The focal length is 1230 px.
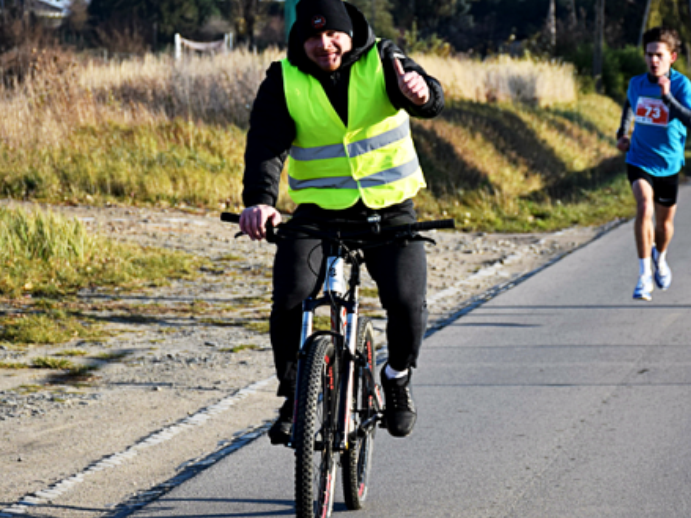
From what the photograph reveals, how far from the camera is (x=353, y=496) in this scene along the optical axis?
515 centimetres

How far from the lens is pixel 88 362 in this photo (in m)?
8.02

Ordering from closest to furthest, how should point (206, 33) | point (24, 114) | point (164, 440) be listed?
point (164, 440) < point (24, 114) < point (206, 33)

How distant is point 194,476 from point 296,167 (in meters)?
1.60

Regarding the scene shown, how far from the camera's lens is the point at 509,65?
103ft

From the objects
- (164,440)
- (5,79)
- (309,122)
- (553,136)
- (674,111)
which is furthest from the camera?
(553,136)

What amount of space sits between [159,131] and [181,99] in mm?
2327

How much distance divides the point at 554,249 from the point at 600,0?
97.0 ft

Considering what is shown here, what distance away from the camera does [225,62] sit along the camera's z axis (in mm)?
22039

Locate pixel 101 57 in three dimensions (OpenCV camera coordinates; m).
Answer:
(-4.99, -4.12, 25.52)

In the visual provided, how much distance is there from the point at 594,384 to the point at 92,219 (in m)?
7.68

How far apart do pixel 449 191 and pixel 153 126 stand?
4.53m

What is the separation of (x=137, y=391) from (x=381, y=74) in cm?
321

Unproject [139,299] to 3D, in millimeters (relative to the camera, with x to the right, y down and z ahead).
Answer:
(-1693, 337, 10189)

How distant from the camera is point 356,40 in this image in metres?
4.87

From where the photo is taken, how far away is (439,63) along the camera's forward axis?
27829 millimetres

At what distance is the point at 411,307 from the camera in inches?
197

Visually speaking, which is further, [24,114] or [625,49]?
[625,49]

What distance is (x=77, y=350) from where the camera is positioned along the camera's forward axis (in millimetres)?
8373

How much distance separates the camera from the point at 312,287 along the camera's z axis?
4.89 metres

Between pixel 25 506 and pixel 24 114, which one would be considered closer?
pixel 25 506

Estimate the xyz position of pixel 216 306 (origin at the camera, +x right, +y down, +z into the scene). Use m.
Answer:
(-1.06, 0.39, 10.19)

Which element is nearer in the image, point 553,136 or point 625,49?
point 553,136
